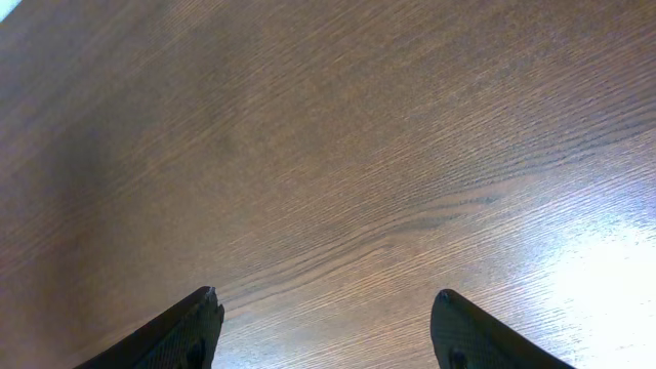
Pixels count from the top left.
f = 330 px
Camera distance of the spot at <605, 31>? 9.6 inches.
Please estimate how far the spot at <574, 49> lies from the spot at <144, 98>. 15.4 inches.
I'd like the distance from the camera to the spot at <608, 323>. 10.5 inches.
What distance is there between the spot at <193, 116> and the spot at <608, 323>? 16.2 inches.
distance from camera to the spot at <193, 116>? 13.2 inches.
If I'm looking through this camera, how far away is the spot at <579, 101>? 9.9 inches.
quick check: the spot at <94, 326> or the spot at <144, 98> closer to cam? The spot at <144, 98>.
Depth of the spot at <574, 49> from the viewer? 9.8 inches.
